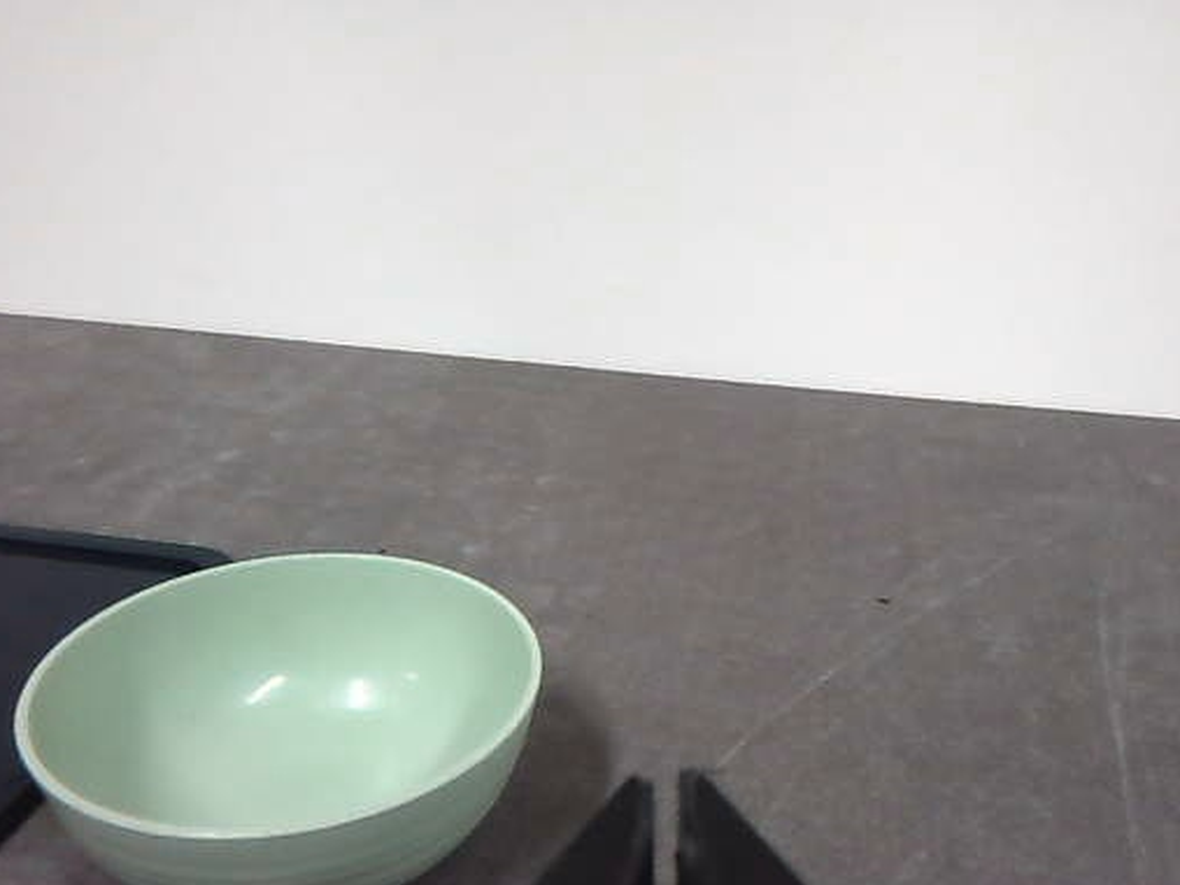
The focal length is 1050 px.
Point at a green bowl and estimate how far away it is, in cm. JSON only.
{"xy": [266, 739], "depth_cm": 35.2}
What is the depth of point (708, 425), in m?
0.65
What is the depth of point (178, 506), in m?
0.50
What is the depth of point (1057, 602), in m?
0.48
